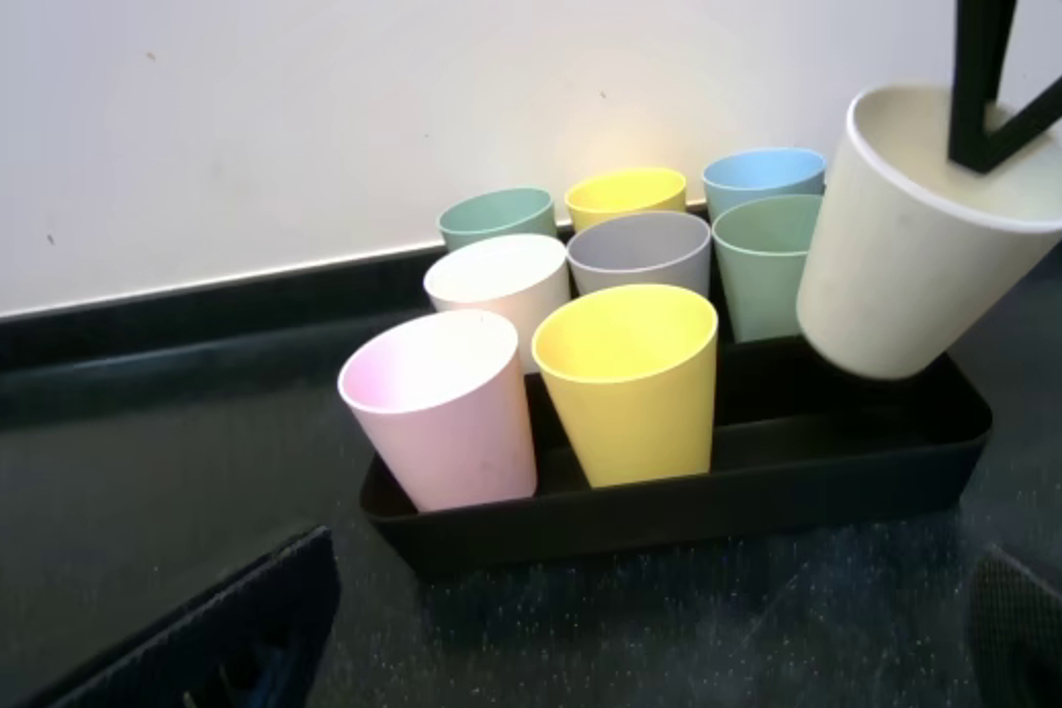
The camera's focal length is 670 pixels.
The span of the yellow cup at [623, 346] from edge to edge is 6.7 cm.
